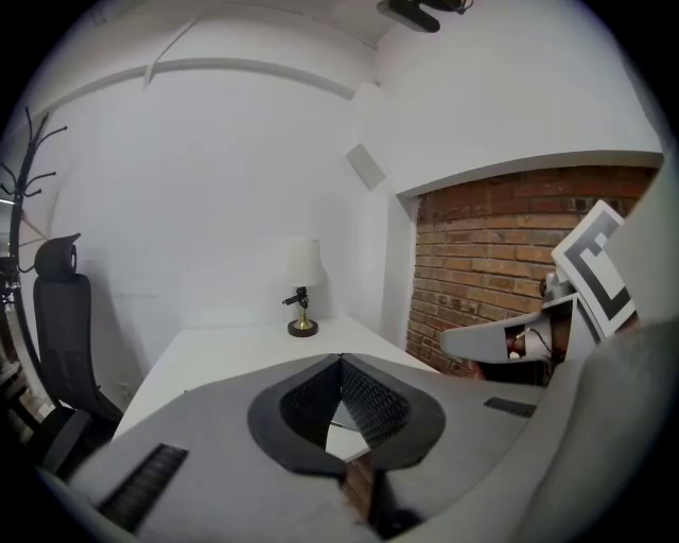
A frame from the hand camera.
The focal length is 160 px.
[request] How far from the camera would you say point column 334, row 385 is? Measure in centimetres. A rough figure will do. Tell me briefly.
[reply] In this image, the depth of point column 334, row 385 is roughly 9 centimetres.
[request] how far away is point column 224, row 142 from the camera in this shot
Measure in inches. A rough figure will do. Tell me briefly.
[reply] Measured from the camera, point column 224, row 142 is 20 inches away.
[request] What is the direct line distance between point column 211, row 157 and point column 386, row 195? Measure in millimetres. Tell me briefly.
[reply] The distance from point column 211, row 157 to point column 386, row 195 is 856 millimetres.
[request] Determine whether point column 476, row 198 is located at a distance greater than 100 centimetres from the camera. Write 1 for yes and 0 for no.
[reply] 0
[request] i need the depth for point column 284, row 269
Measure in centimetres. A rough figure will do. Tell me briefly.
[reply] Point column 284, row 269 has a depth from the camera of 71 centimetres.
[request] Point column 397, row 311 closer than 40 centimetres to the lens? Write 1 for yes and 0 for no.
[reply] 0
